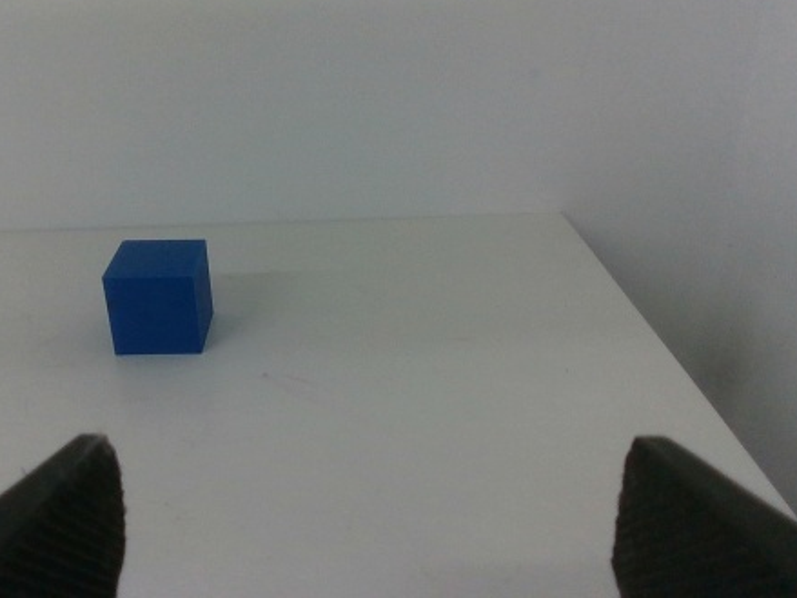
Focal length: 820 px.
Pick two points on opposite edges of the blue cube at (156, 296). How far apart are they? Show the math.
True size ≈ 6.9 cm
Edges: (155, 240), (158, 352)
Apparent size = sqrt((158 - 155)^2 + (352 - 240)^2) = 112 px
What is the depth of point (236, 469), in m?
0.378
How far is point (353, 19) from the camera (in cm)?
58.9
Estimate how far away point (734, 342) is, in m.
0.663
